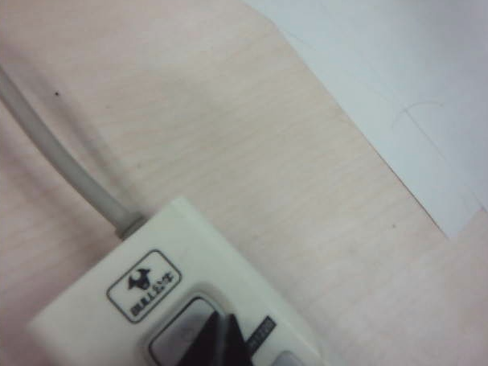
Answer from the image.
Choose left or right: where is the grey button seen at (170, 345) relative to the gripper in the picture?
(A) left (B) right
A
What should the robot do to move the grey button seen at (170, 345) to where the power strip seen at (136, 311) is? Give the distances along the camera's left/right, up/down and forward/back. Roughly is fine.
Left 0.01 m, up 0.01 m, forward 0.00 m.
